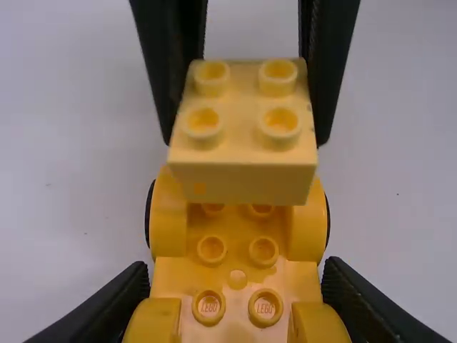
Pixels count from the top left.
(1) How far is the pale yellow block from the end of the gripper fingers? I need it in cm.
Solution: 5.3
